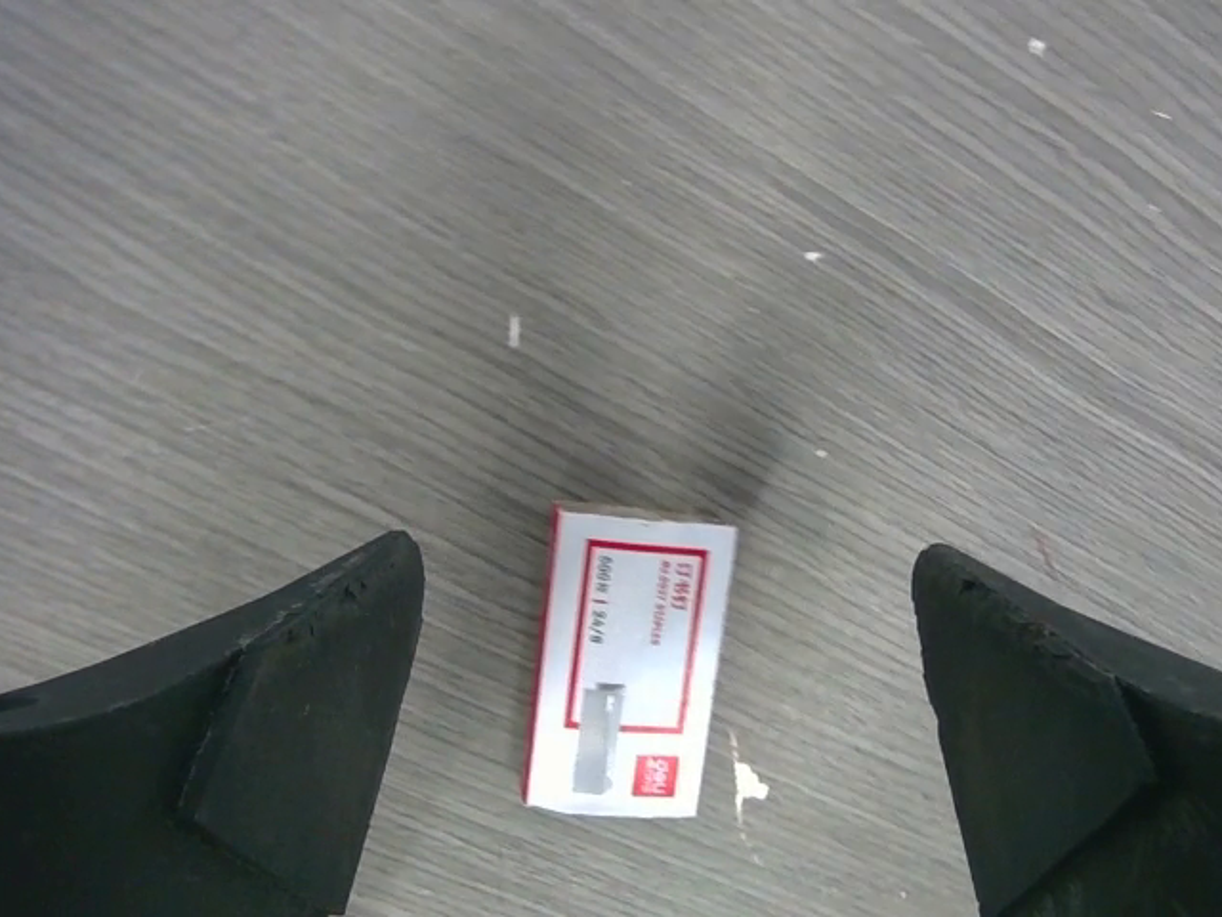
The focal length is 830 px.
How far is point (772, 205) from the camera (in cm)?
18.6
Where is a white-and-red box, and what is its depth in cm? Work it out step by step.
Position in the image: (638, 577)
Edge pixels: (612, 814), (646, 512)
Apparent span = √((646 − 612)² + (814 − 512)²) = 304 px
True span ≈ 6.9 cm
Distance from the camera = focal length × true span / apparent span = 830 × 6.9 / 304 = 18.8 cm
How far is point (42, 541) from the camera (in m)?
0.169
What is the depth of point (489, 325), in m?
0.178
